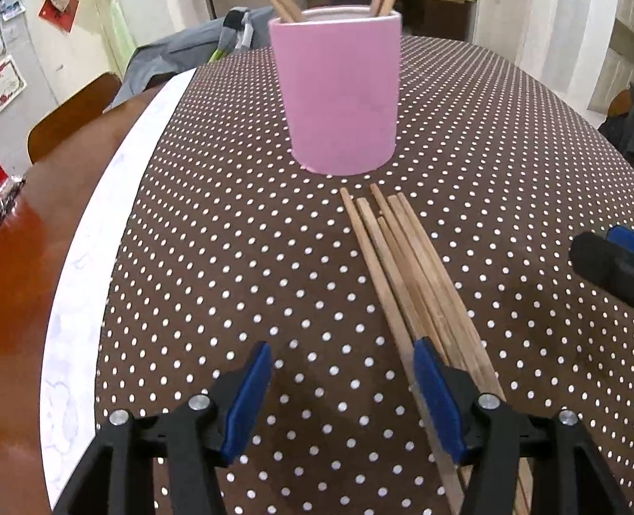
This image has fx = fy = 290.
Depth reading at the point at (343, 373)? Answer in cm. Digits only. 12.2
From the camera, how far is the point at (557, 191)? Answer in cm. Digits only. 17.1
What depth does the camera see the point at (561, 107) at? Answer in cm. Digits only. 26.1
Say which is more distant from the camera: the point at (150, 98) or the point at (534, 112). point at (150, 98)
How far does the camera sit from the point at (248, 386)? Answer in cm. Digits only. 8.6
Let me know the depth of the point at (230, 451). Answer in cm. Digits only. 6.1
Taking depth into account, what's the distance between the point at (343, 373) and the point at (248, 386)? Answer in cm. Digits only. 5.0
